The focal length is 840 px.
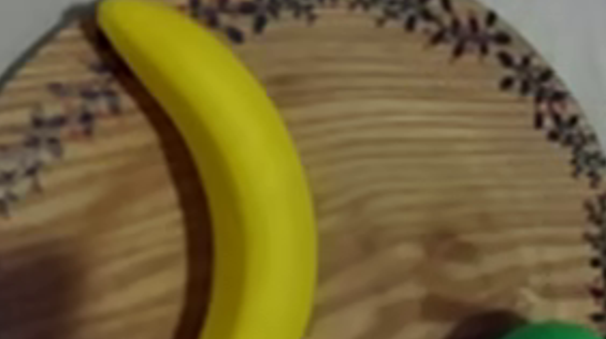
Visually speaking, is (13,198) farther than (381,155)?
No

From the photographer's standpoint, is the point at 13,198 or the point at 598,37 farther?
the point at 598,37

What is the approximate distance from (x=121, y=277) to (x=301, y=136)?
0.088 metres

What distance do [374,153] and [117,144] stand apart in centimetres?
10.6

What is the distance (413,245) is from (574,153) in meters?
0.094

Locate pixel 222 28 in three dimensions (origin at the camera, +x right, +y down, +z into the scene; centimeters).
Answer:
(-2.9, -5.1, 30.0)

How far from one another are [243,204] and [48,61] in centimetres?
8.2

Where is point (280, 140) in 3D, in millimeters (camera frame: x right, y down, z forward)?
(-7, -9, 271)

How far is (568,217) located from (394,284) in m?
0.095

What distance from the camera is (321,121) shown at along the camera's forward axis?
12.75 inches

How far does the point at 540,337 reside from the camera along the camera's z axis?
0.315m

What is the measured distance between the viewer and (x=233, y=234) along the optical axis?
0.273 m

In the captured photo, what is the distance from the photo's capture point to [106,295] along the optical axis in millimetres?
282

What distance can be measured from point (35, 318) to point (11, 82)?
8.0 cm

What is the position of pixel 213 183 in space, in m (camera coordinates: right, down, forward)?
(-0.029, 0.005, 0.274)

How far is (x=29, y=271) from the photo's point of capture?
26.6cm

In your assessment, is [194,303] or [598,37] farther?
[598,37]

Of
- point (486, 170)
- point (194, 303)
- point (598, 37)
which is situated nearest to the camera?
point (194, 303)

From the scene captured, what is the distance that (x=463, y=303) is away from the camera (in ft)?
1.140

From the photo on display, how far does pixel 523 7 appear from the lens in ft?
1.246

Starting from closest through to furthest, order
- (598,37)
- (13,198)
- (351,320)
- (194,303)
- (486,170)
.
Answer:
(13,198) < (194,303) < (351,320) < (486,170) < (598,37)

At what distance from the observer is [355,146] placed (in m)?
0.330

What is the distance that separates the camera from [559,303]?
365mm
